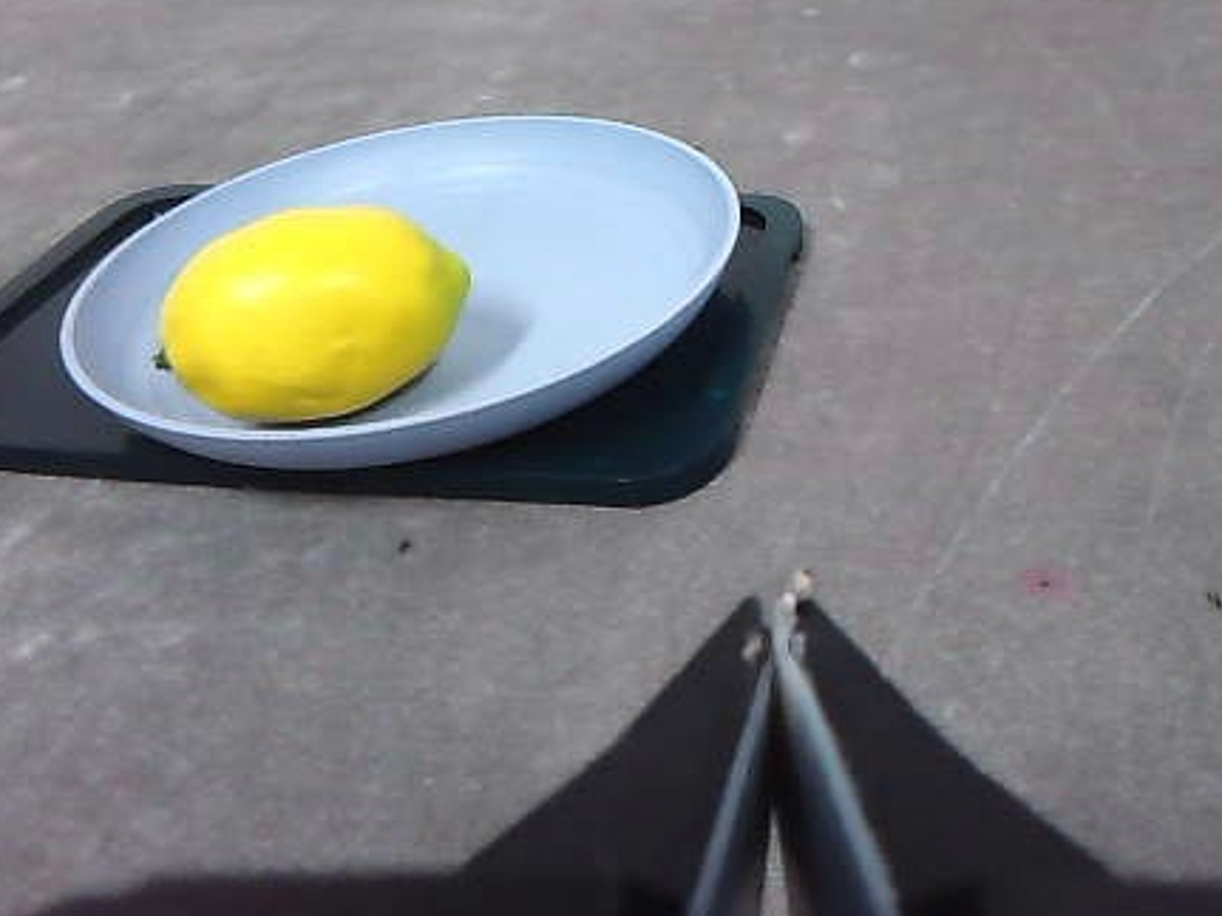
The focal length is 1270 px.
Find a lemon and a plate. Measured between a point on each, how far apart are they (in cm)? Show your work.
Lemon: at (304, 316), depth ~ 32.5 cm
Plate: at (593, 225), depth ~ 43.0 cm
Gap across the image ~ 6.8 cm
Depth gap = 43.0 - 32.5 = 10.5 cm
Total distance = sqrt(gap across the image**2 + depth gap**2) = sqrt(6.8**2 + 10.5**2) = 12.5 cm
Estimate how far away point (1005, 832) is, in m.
0.084
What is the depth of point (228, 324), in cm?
32.2
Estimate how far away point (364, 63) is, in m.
0.625
